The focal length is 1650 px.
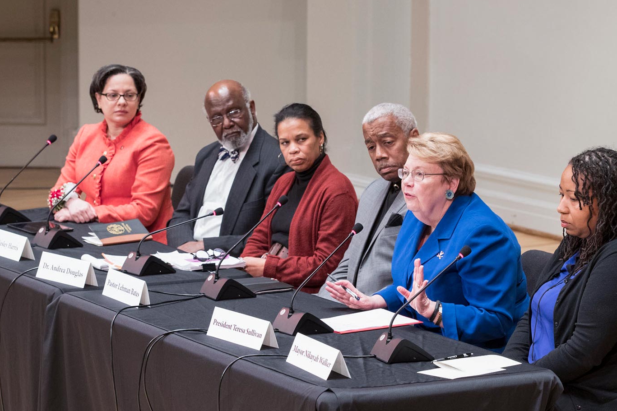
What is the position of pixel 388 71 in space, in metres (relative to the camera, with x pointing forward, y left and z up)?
(12.79, -0.62, 1.03)

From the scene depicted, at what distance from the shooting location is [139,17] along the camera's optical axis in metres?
14.8

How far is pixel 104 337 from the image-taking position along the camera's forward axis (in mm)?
4370

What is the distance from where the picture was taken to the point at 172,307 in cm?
452

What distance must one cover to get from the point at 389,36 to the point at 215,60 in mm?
2785

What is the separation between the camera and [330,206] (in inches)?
240

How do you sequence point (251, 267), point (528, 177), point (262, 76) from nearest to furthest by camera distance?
point (251, 267) < point (528, 177) < point (262, 76)

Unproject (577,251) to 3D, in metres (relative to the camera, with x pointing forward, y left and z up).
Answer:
(4.24, -0.69, -0.12)

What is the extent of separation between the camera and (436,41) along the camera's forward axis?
12.6m

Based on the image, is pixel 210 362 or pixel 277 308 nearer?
pixel 210 362

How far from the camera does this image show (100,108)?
7913 millimetres

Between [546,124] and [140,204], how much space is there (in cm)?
415

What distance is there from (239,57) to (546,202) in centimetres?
484

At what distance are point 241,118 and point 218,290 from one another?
2.70 meters

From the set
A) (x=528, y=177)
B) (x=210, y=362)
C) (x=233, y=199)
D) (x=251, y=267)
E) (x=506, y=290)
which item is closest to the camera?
(x=210, y=362)

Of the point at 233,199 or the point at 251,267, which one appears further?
the point at 233,199

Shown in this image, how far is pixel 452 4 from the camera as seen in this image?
12253 millimetres

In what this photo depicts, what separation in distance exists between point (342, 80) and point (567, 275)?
28.8 feet

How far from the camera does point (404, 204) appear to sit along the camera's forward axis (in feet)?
18.2

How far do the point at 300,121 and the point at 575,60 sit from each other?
4524 mm

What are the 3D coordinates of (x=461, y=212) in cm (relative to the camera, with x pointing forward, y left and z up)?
(467, -43, -2)

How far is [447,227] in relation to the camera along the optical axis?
468 cm

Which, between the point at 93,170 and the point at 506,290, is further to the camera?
the point at 93,170
